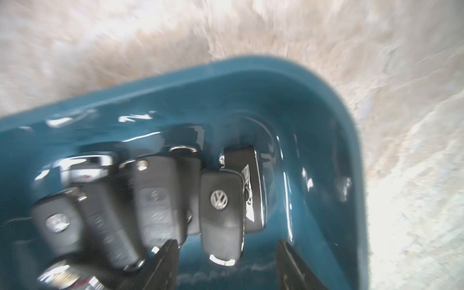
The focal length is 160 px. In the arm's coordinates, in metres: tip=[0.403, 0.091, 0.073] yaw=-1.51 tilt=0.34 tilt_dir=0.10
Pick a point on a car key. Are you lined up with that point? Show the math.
Car key: pixel (221, 213)
Going straight down, the gripper lands at: (227, 223)
Error right in the image ≈ -0.005 m
Error up in the image ≈ 0.006 m
Image right, in the arm's axes = (cos(yaw), sin(yaw)) = (cos(-1.51), sin(-1.51)) = (0.061, -0.998)
Image up, in the arm's axes = (-sin(yaw), cos(yaw)) = (0.998, 0.061)
Move = error right × image right + error up × image up = -0.005 × (0.061, -0.998) + 0.006 × (0.998, 0.061) = (0.006, 0.005) m
Goal = tip + move = (0.403, 0.091) + (0.006, 0.005) = (0.409, 0.096) m
Distance to move = √(0.006² + 0.005²) = 0.008 m
Lined up (within 0.02 m)? 0.008 < 0.02, so yes
